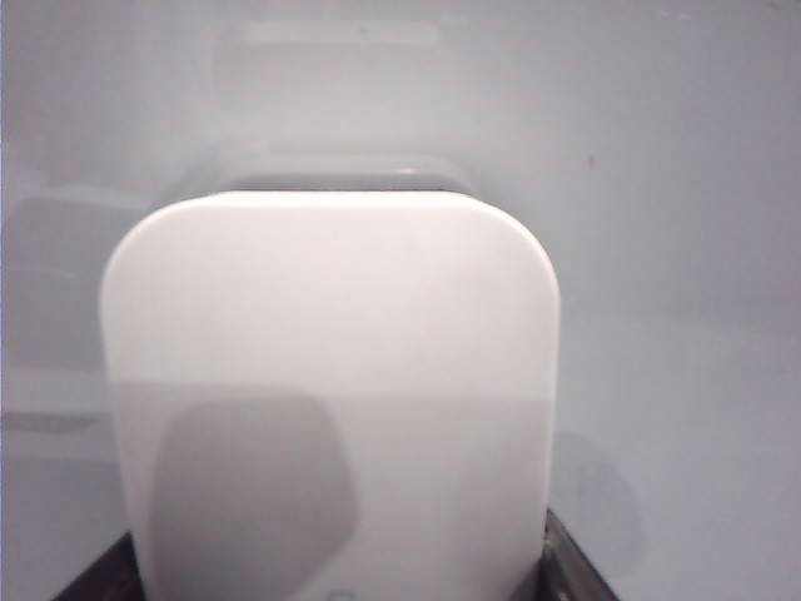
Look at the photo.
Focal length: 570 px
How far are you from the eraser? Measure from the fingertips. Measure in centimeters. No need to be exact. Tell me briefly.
The gap is 3 centimeters.
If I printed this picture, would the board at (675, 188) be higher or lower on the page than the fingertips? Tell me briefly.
The board at (675, 188) is higher in the picture.
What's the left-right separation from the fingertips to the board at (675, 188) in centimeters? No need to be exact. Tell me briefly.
Probably 6 centimeters right.
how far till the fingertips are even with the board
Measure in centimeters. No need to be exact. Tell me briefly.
Close to 4 centimeters.
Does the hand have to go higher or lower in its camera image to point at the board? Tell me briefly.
The gripper should go up.
